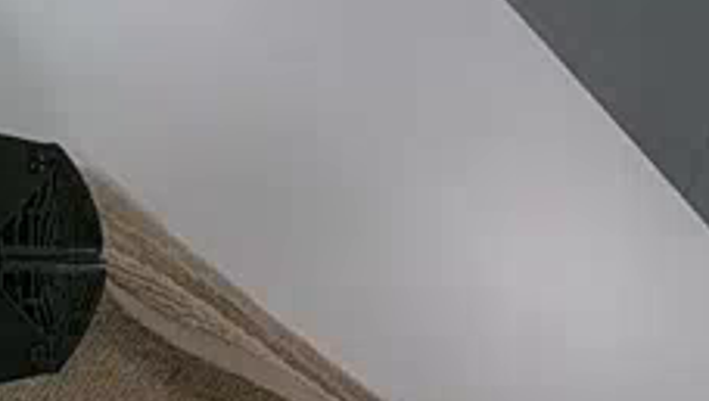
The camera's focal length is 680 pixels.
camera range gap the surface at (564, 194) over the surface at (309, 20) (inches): 2
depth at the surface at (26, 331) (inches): 6
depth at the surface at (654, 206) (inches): 15
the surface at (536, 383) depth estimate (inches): 12
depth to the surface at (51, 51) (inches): 9
